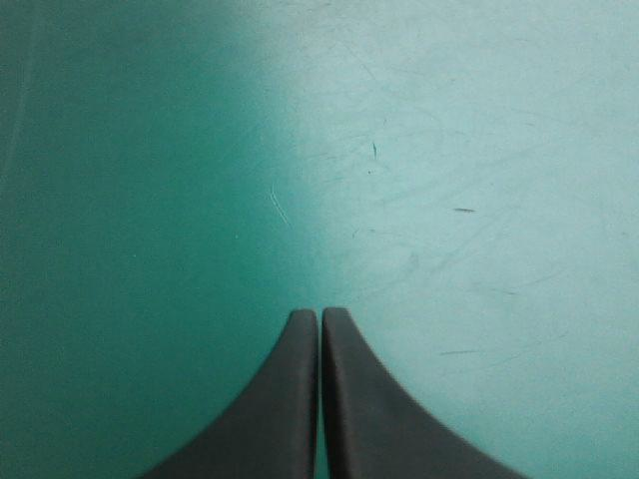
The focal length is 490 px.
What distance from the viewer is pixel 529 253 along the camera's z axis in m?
0.217

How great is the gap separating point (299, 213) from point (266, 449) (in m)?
0.171

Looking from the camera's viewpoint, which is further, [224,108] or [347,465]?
[224,108]

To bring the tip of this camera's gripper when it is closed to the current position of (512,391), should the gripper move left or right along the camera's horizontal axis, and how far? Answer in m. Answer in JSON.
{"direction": "right", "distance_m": 0.078}

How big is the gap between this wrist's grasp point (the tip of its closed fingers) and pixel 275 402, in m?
0.044

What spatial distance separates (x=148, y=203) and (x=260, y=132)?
0.064 metres

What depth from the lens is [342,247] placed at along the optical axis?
8.84 inches

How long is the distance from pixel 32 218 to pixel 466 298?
20.7 centimetres

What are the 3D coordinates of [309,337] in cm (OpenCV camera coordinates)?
(-0.1, 2.5, 9.9)

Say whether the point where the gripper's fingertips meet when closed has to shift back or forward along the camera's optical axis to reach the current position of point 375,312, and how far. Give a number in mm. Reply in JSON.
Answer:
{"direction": "forward", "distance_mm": 95}

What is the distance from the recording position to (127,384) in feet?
0.701

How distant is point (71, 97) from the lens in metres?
0.261

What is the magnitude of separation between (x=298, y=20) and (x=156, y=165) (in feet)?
0.353

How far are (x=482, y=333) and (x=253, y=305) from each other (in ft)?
0.325

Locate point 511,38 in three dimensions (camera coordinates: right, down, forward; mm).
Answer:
(99, -90, 252)

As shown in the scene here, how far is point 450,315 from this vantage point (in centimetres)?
21.2

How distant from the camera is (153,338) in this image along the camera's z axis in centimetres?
21.9

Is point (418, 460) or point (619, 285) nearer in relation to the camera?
point (418, 460)

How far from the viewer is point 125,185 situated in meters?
0.243

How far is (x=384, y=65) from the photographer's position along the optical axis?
25.3 cm

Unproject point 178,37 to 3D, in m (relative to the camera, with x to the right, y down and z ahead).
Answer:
(-0.074, -0.096, 0.268)

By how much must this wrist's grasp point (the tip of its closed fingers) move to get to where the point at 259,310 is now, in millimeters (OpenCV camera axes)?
(-27, 11, 99)

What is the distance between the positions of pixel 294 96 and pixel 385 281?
4.13 inches

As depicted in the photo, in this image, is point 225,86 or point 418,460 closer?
point 418,460

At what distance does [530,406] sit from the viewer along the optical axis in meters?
0.199
